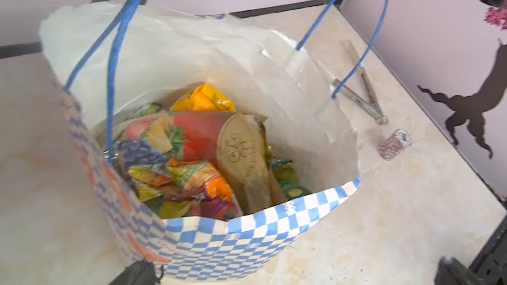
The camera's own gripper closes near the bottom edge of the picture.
Operator: If the gripper moves 0.5 m in the direction it points, is it still short of the blue-and-white checked paper bag located at (181, 50), or not? Return a boolean.
Robot: false
Operator: Lateral offset, tool tip to the blue-and-white checked paper bag located at (181, 50), in m? Tell me briefly.
Robot: My estimate is 0.148 m to the left.
